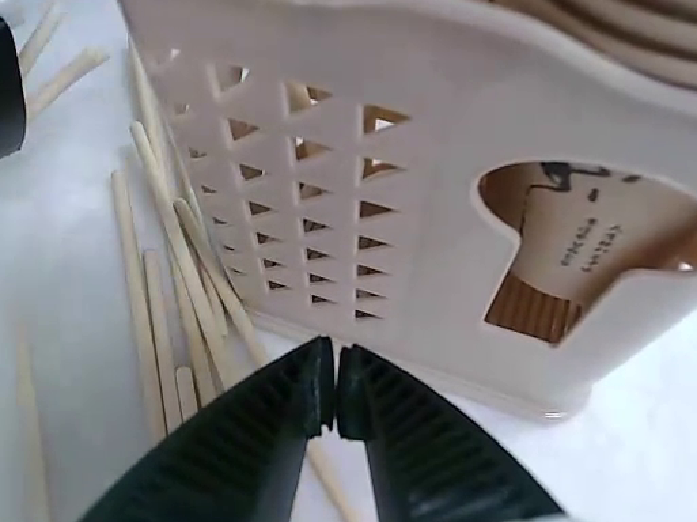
Q: Can you see the basket?
A: yes
Q: depth from camera for the spot at (x=19, y=121)
A rough figure will do.
A: approx. 22 centimeters
